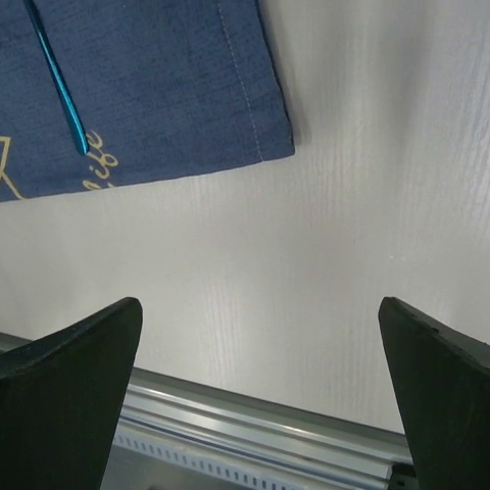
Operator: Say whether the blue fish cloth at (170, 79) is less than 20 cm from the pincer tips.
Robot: yes
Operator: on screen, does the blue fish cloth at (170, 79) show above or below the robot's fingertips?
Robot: above
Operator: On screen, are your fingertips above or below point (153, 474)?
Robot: above
